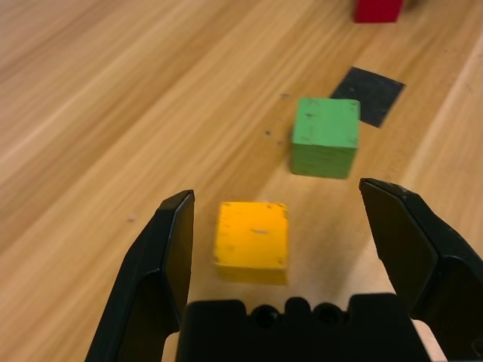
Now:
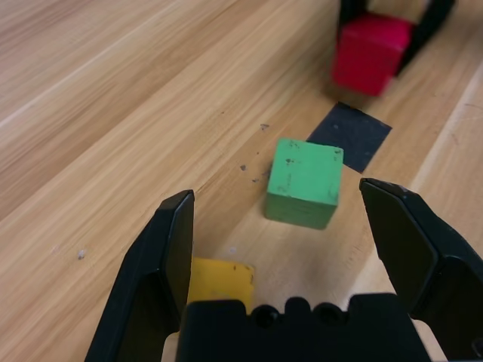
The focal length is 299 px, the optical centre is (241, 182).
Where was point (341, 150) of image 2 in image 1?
[358, 102]
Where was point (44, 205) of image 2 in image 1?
[95, 180]
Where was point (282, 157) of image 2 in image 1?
[303, 113]
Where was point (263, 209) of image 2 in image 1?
[290, 164]
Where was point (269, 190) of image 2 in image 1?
[293, 141]
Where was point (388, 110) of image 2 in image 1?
[400, 69]
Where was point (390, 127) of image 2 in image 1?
[404, 84]
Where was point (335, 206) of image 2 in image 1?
[356, 149]
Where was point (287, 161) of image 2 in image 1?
[308, 115]
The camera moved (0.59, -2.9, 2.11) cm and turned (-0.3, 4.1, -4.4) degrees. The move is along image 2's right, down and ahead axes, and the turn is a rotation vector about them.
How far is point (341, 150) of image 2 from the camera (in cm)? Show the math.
Same point in image 1: (358, 102)
Lens distortion: small
Corrected for the turn = (358, 102) rotated by (0.3, -4.1, 4.4) degrees = (340, 111)
Parallax in y = 111 - 150 = -39 px
Pixels from centre = 111 - 182 = -71 px
Depth = (focal length * move down - pixels from centre * move ahead) / parallax = (299 * (-2.9) - (-71) * 2.11) / (-39) = (-867.1 - (-149.81)) / (-39) = -717.29 / (-39) = 18.4 cm
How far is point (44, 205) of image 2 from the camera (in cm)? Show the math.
Same point in image 1: (95, 180)
Lens distortion: small
Corrected for the turn = (95, 180) rotated by (0.3, -4.1, 4.4) degrees = (68, 166)
Parallax in y = 166 - 205 = -39 px
Pixels from centre = 166 - 182 = -16 px
Depth = (focal length * move down - pixels from centre * move ahead) / parallax = (299 * (-2.9) - (-16) * 2.11) / (-39) = (-867.1 - (-33.76)) / (-39) = -833.34 / (-39) = 21.4 cm
